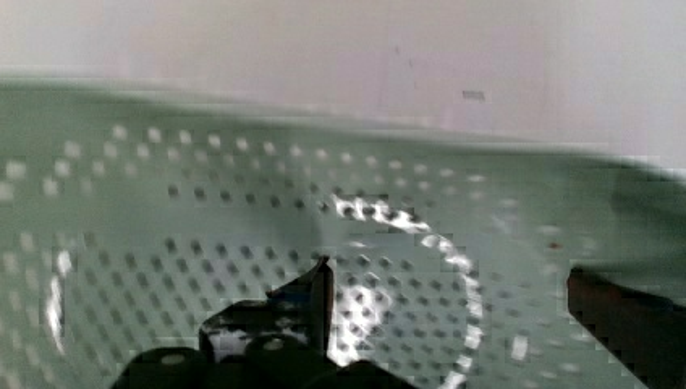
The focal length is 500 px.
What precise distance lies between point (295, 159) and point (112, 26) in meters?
0.090

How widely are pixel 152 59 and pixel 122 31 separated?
1.8 cm

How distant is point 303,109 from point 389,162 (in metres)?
0.037

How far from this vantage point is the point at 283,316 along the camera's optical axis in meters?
0.118

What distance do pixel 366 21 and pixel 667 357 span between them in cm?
14.0

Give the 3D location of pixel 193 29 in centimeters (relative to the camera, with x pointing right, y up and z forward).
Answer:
(-6.0, 6.1, 19.2)

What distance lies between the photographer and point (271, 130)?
0.184 meters

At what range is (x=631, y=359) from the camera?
0.452 ft

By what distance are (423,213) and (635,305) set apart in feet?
0.233

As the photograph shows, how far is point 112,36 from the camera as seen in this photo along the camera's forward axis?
0.195 m

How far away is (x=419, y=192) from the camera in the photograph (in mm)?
180

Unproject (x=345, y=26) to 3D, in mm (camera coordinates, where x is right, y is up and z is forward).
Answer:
(-2, 60, 186)

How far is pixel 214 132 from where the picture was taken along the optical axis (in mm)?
186

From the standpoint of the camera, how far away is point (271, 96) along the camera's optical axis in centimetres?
18.5

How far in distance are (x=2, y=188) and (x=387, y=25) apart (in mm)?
156

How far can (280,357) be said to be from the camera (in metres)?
0.097

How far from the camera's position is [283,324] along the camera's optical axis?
11.5 centimetres

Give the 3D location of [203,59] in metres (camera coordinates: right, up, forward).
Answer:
(-0.056, 0.049, 0.190)
